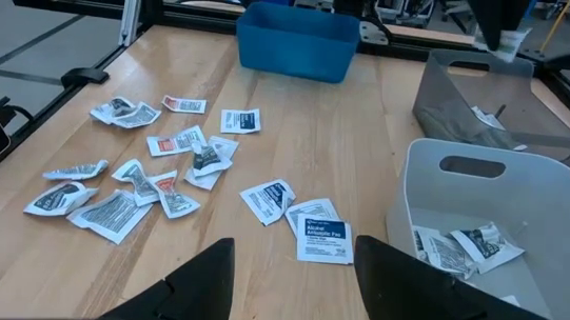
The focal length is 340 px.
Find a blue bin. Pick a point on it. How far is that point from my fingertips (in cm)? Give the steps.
Where the fingertips would meet: pixel (295, 247), depth ≈ 10.9 cm
Blue bin: pixel (297, 42), depth ≈ 49.7 cm
Ahead = object depth - fingertip depth = 49.7 - 10.9 = 38.8 cm
Right of the fingertips ≈ 4.0 cm
Down from the fingertips ≈ -23.1 cm
Distance = sqrt(ahead^2 + right^2 + down^2) = sqrt(38.8^2 + 4.0^2 + (-23.1)^2) = 45.3 cm
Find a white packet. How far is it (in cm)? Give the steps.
Location: (110, 216)
Edge pixels: (97, 233), (122, 190)
Size in the image = sqrt((122 - 97)^2 + (233 - 190)^2) = 50 px
Physical size ≈ 4.5 cm
Distance from the camera = focal length * physical size / size in the image = 340 * 4.5 / 50 = 30.6 cm
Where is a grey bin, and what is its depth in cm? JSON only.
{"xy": [454, 90], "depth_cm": 37.1}
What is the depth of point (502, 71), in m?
0.460
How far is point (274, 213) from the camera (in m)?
0.329
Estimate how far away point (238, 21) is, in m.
0.509
